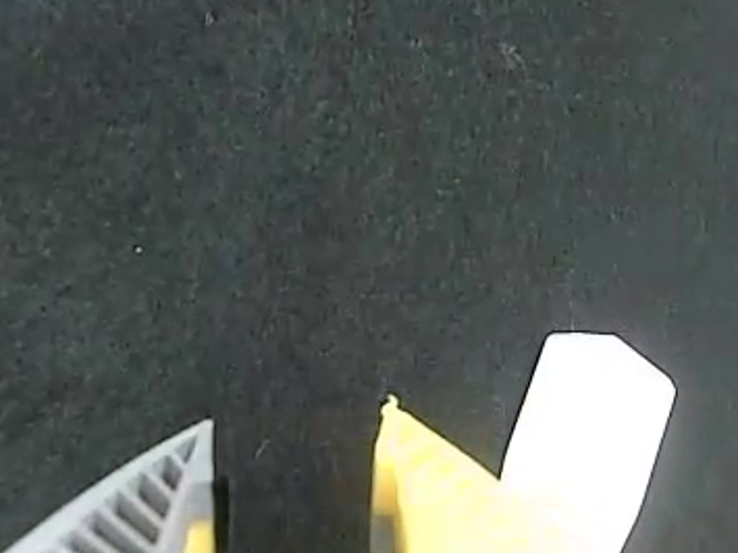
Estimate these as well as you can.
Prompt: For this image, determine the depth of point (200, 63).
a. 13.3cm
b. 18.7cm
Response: b.

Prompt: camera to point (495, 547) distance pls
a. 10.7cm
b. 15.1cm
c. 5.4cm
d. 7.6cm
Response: a.

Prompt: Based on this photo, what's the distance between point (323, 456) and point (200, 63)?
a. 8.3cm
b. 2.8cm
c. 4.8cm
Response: a.

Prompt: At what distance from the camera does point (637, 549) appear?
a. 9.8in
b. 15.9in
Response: a.

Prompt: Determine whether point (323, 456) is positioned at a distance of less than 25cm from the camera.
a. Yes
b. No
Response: a.

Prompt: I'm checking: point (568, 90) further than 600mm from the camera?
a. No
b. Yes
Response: a.

